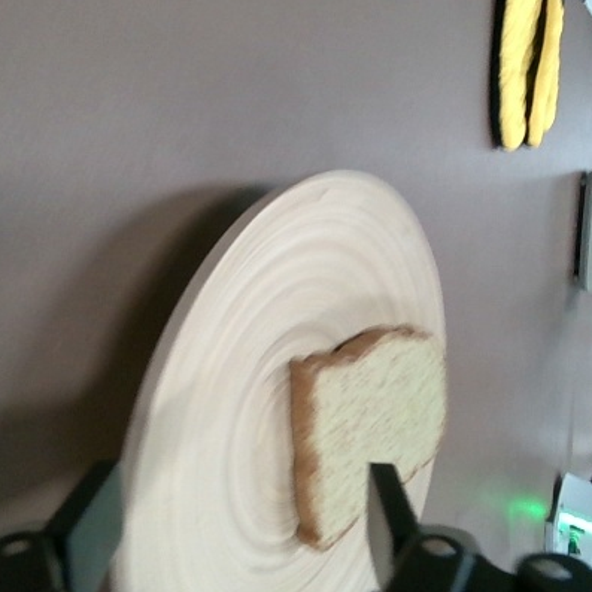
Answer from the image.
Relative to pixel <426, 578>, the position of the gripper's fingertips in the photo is higher.
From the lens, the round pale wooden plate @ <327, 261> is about 326 millimetres away.
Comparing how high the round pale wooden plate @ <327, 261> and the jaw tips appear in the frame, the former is higher.
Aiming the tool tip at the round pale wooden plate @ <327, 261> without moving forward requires 36 millimetres to the right and 64 millimetres up.
